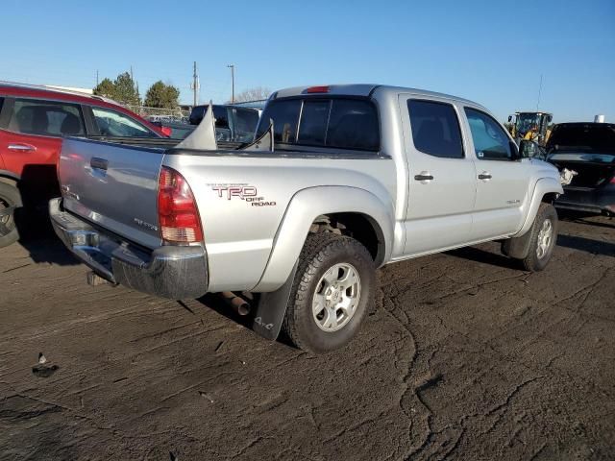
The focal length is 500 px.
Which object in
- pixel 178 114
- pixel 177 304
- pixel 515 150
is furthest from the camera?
pixel 178 114

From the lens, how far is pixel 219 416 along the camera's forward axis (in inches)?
112

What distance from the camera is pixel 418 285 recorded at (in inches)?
206

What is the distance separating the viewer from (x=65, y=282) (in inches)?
187

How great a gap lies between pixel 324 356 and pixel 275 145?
2186 millimetres

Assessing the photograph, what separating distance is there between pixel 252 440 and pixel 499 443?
1327 mm

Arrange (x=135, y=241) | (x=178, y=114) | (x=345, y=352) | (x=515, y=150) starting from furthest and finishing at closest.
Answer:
(x=178, y=114), (x=515, y=150), (x=345, y=352), (x=135, y=241)

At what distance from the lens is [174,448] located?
8.31ft

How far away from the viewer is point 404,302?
4730 mm

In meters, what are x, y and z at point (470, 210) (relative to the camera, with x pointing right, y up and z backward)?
(1.54, 0.19, -4.75)

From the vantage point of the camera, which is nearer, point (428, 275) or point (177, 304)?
point (177, 304)

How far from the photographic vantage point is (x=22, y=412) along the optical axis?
2.75m

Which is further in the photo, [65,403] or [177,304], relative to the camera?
[177,304]

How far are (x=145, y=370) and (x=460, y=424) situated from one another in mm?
1981

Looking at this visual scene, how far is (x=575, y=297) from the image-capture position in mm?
5160

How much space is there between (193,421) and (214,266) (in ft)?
2.81

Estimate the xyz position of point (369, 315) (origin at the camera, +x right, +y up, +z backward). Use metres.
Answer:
(0.54, -0.74, -4.36)

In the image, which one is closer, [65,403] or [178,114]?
[65,403]

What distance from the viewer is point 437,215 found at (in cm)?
437

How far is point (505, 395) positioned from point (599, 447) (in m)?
0.59

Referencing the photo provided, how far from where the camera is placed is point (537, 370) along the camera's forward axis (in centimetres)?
353

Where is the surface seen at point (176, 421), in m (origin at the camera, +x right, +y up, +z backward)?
(-0.72, -1.05, -2.76)

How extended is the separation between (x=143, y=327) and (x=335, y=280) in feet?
5.07
